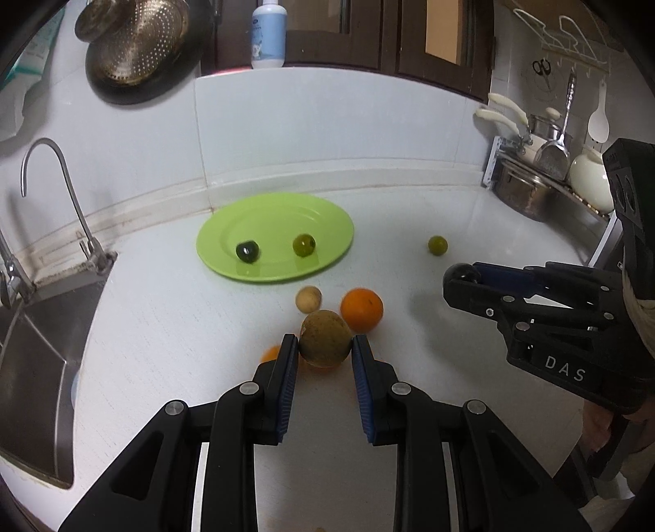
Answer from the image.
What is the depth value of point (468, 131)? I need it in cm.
49.0 centimeters

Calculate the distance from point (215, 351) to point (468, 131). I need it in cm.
70.6 centimeters

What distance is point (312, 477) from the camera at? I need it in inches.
5.4 inches

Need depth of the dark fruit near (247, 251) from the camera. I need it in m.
0.287 meters

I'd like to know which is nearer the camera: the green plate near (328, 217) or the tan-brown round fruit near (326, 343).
the tan-brown round fruit

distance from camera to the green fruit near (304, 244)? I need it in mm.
298 millimeters

